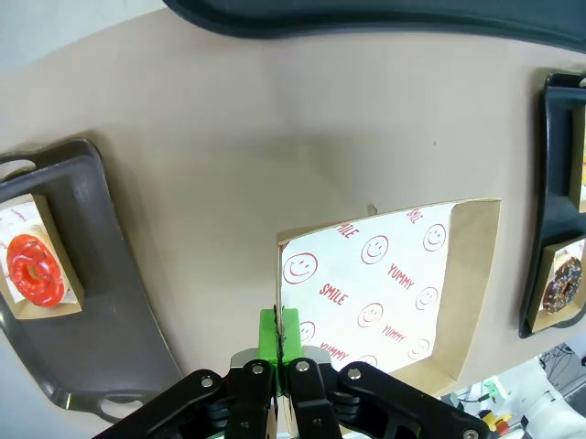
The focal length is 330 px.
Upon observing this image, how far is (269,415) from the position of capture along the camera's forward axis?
0.268ft

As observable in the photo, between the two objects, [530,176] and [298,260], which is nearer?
[298,260]

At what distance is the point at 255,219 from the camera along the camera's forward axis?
338 mm

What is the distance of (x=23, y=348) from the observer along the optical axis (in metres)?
0.371

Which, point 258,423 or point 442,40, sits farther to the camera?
point 442,40

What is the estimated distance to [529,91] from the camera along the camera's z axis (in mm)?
301

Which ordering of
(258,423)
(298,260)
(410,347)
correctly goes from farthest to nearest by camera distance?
(410,347)
(298,260)
(258,423)

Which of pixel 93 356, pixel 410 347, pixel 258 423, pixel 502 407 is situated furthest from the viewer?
pixel 502 407

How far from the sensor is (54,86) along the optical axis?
0.268m

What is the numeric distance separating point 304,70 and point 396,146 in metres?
0.122

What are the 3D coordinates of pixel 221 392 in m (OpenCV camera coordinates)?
(-0.020, 0.051, 0.092)

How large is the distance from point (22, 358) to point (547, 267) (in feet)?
2.604

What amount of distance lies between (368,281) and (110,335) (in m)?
0.351

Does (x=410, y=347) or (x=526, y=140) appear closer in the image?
(x=410, y=347)

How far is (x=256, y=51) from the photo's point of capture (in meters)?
0.282

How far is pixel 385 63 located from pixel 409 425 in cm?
31.5

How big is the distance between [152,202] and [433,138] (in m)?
0.303

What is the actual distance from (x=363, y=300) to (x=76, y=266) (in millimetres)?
328

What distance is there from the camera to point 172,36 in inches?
10.55

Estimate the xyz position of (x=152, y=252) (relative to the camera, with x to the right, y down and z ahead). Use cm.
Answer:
(-14.6, 2.9, 34.1)

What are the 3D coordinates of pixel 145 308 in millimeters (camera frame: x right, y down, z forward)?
(-165, 96, 355)

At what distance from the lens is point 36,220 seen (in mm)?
291

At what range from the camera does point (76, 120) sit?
284mm
